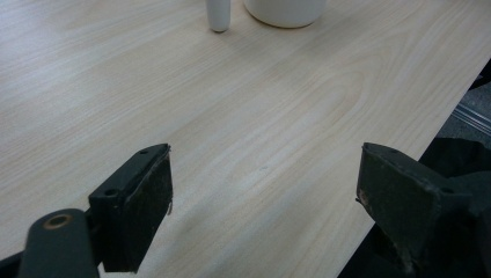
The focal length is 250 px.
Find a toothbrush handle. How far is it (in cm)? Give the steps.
Pixel: (218, 15)
Edge pixels: (207, 16), (229, 16)
Size in the image = 229 - 207 = 22 px
Real size ≈ 1.6 cm
Distance from the camera = focal length × real size / size in the image = 250 × 1.6 / 22 = 18.2 cm
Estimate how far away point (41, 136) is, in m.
0.140
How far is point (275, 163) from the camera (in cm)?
14.1
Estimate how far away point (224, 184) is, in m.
0.132
